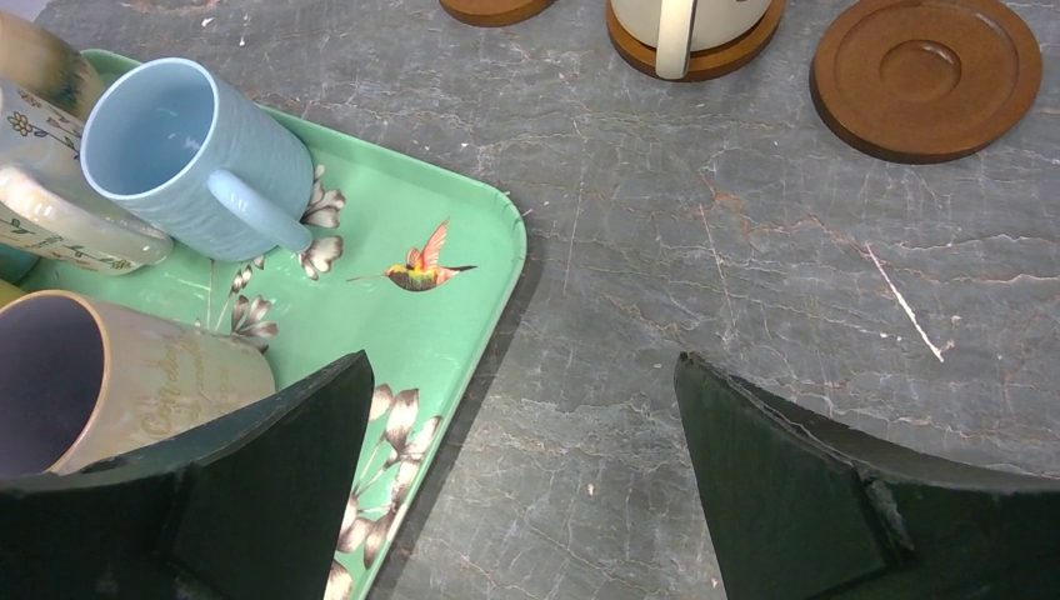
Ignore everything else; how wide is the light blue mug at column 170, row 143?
4 inches
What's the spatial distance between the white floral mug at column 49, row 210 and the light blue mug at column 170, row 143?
4 inches
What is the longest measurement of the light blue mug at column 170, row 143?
5 inches
